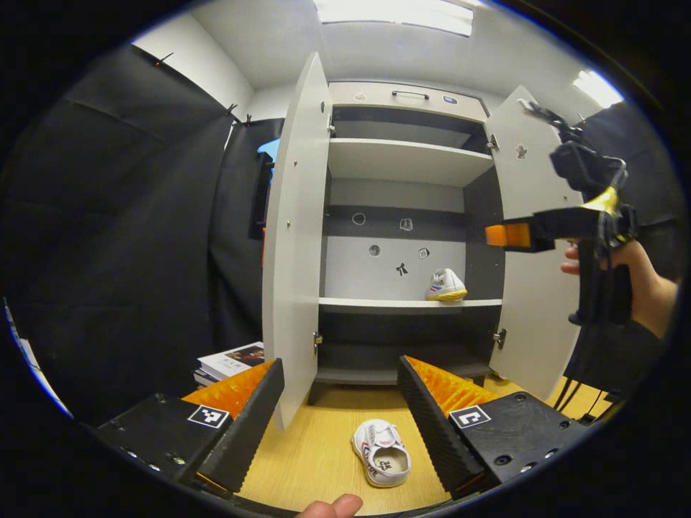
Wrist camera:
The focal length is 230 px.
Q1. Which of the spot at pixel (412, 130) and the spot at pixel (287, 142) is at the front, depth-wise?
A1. the spot at pixel (287, 142)

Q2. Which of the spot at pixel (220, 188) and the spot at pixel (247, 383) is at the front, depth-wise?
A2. the spot at pixel (247, 383)

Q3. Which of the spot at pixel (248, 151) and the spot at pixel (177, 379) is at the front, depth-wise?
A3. the spot at pixel (177, 379)

